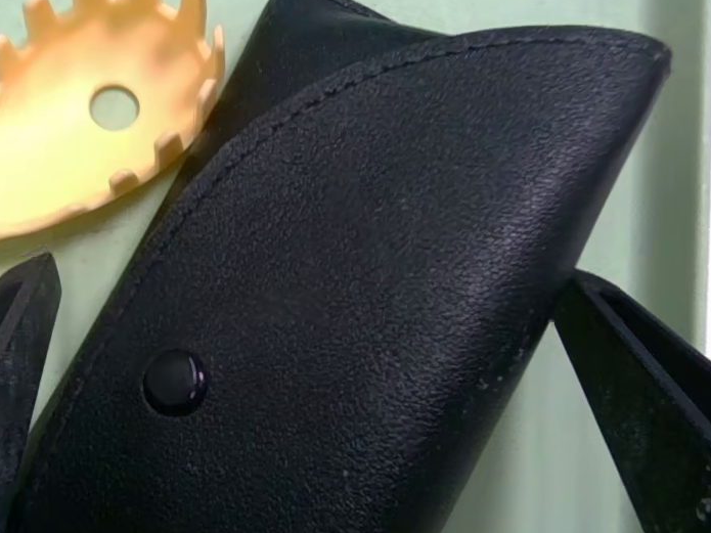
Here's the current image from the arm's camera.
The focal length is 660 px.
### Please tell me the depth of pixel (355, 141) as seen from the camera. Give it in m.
0.099 metres

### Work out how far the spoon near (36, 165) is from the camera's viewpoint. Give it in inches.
4.7 inches

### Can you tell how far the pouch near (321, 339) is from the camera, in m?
0.092 metres

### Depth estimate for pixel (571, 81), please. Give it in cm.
10.4 centimetres

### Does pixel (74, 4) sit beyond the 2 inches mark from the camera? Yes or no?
Yes

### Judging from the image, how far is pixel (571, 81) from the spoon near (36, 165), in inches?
3.7 inches

